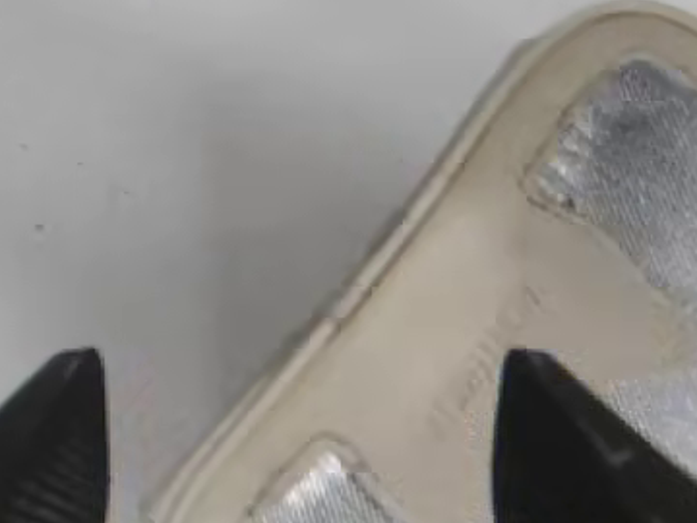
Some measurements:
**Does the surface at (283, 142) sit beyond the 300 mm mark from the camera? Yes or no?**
Yes.

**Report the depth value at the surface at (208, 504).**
200 mm.

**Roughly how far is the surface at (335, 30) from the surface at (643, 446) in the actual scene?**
297 mm.

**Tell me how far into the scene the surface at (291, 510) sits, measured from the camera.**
202 mm.

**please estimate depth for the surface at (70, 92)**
361 mm.

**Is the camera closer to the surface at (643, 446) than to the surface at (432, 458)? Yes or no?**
Yes.

